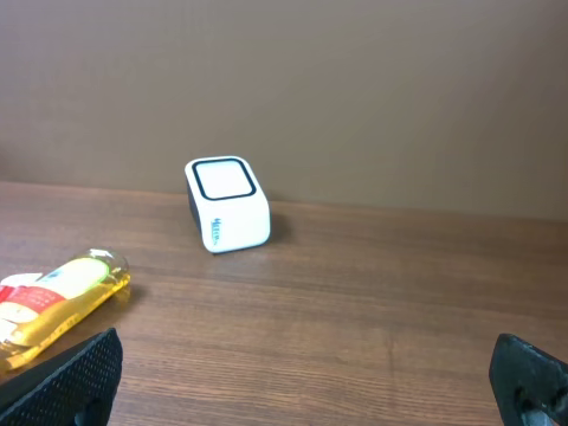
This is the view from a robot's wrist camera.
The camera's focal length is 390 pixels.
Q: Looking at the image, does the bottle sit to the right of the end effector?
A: Nope
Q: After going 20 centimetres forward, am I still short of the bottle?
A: Nope
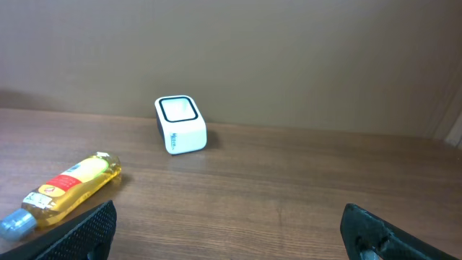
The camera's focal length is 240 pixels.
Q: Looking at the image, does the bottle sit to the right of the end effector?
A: Nope
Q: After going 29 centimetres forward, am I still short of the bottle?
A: Nope
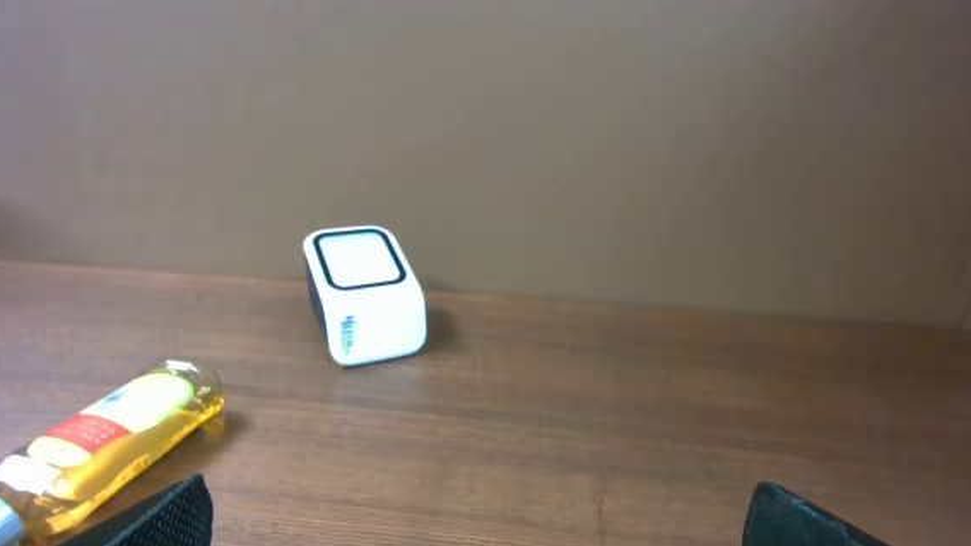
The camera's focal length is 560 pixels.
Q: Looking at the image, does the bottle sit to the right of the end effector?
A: Nope
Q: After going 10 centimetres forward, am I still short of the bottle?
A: Yep
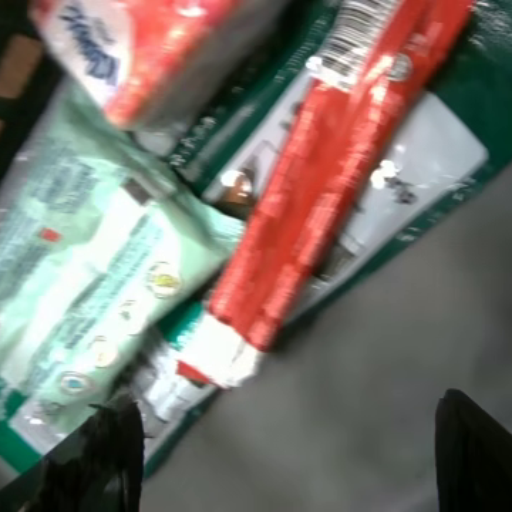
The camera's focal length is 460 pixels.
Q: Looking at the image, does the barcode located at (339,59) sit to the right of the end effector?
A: Yep
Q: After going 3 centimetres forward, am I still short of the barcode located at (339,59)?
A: Yep
